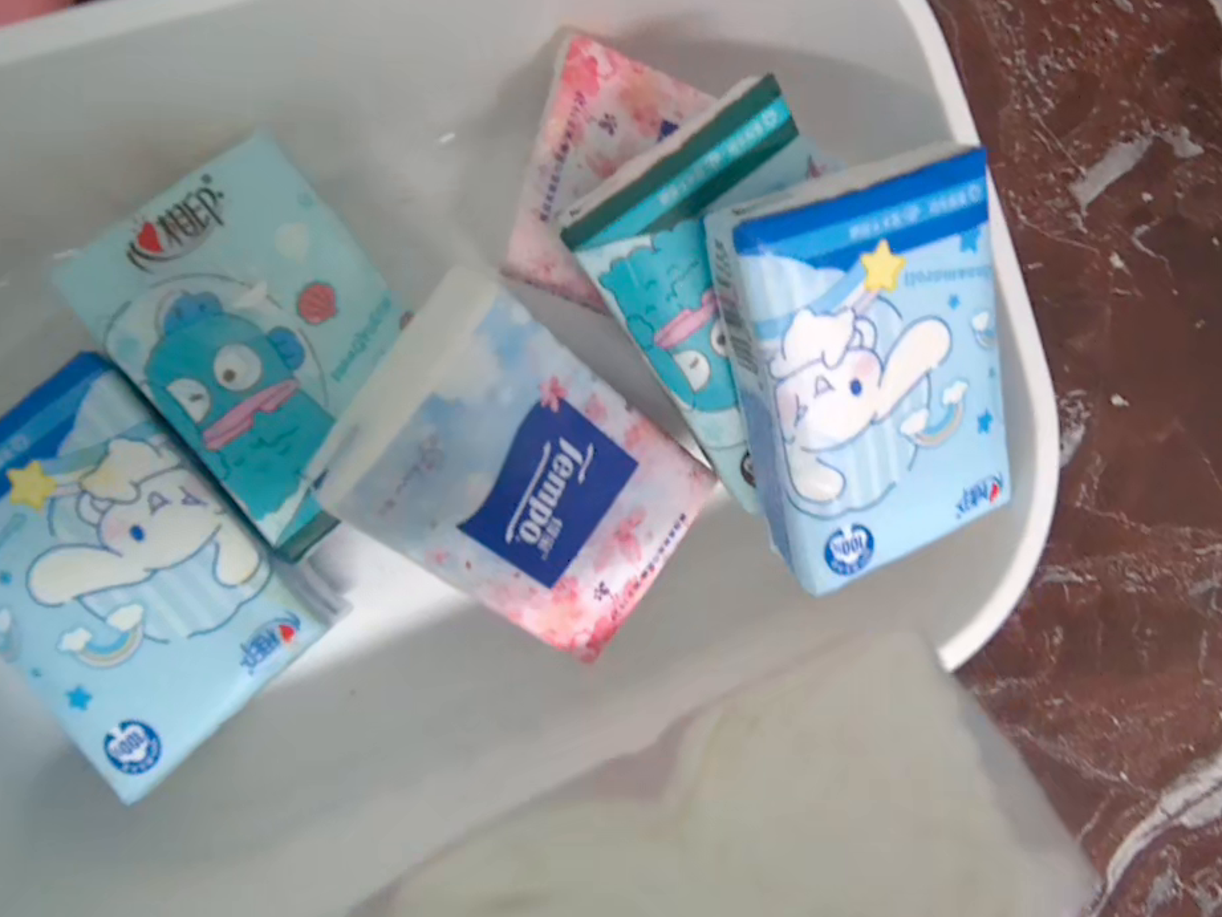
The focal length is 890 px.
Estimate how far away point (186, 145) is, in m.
0.189
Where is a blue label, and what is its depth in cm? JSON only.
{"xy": [565, 469], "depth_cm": 18.8}
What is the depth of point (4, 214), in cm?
18.5
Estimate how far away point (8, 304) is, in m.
0.202
